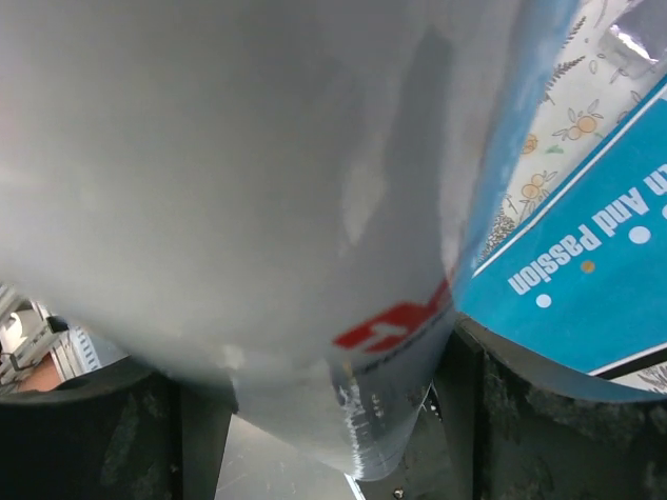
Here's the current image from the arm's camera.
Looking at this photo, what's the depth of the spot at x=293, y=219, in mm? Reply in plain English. Along the camera's viewing axis, the spot at x=293, y=219 is 62 mm out.
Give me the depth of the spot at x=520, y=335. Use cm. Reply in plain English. Along the camera's viewing axis, the spot at x=520, y=335 is 31.6 cm out.
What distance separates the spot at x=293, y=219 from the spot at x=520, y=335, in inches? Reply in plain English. Measured in 3D, the distance from the spot at x=293, y=219 to the spot at x=520, y=335 is 11.9 in.
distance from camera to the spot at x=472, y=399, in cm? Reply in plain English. The spot at x=472, y=399 has a depth from the camera of 9.5 cm.
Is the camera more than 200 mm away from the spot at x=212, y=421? nope
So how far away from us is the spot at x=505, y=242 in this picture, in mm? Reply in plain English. In camera coordinates, the spot at x=505, y=242 has a depth of 326 mm.
